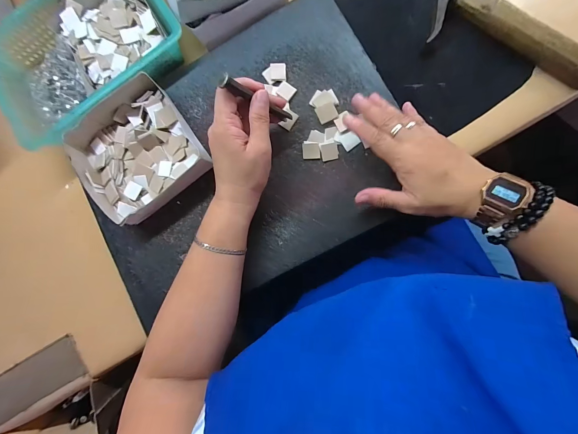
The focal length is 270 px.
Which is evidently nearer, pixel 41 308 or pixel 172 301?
pixel 172 301

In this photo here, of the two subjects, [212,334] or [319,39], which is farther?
[319,39]

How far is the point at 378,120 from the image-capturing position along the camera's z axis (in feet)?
0.959

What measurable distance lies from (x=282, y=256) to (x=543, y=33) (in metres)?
0.382

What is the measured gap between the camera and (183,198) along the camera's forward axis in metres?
0.348

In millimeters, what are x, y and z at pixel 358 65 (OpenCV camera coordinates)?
(84, -183, 327)

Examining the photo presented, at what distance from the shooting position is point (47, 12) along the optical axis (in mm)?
356

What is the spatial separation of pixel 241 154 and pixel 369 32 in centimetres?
24.2

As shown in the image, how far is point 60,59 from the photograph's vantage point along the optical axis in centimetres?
35.6

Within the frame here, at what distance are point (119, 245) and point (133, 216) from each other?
6.7 centimetres

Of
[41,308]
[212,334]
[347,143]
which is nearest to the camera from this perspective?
[212,334]

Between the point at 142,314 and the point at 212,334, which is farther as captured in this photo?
the point at 142,314

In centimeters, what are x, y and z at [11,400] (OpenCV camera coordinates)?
(-38.6, 25.5, 37.7)

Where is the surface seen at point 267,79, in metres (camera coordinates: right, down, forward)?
(-0.026, -0.172, 0.338)

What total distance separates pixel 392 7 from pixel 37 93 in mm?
448

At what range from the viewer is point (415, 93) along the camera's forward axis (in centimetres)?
33.9

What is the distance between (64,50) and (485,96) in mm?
540

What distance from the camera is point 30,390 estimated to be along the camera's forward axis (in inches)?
14.75

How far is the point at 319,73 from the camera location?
0.334m

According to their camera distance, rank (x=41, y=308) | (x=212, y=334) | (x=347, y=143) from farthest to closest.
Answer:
(x=41, y=308) → (x=347, y=143) → (x=212, y=334)

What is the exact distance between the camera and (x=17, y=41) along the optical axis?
1.215ft

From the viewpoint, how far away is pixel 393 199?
0.937 ft

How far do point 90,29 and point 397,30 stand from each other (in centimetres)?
40.1
